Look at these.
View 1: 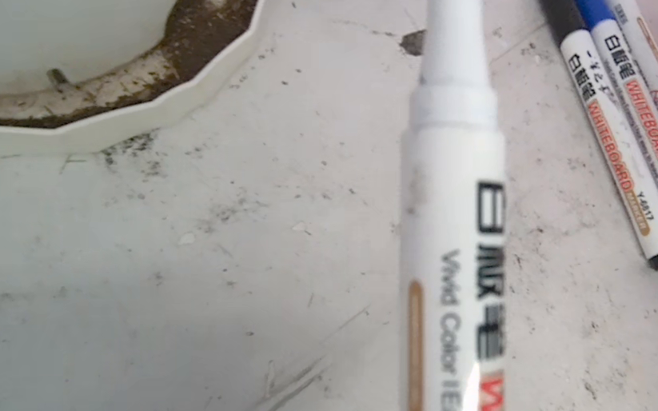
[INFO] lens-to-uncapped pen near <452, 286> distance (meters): 0.06
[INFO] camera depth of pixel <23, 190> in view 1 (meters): 0.19
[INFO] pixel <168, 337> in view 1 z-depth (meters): 0.17
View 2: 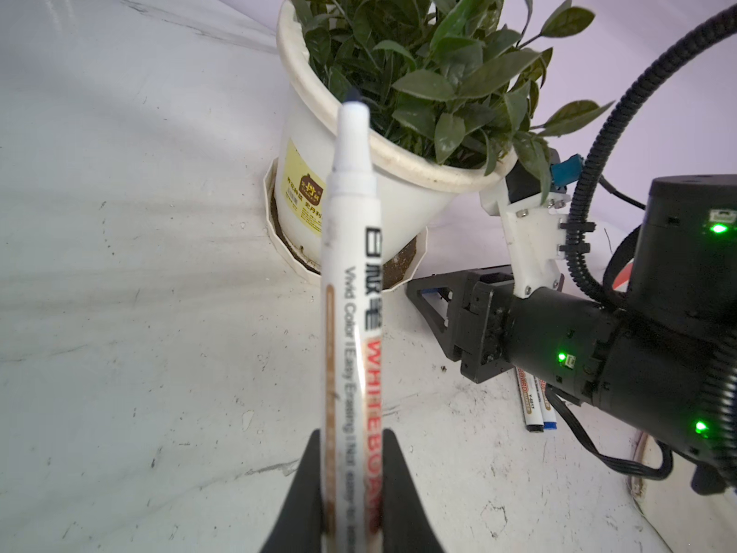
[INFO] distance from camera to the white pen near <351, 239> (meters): 0.06
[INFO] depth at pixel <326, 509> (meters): 0.06
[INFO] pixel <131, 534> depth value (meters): 0.16
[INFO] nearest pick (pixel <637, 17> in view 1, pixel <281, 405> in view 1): pixel <281, 405> in view 1
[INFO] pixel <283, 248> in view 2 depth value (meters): 0.26
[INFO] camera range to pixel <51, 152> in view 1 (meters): 0.19
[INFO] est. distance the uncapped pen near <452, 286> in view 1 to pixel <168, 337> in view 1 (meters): 0.13
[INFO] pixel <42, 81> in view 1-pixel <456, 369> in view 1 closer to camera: pixel <456, 369> in view 1
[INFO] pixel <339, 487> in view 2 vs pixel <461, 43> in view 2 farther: pixel <461, 43> in view 2
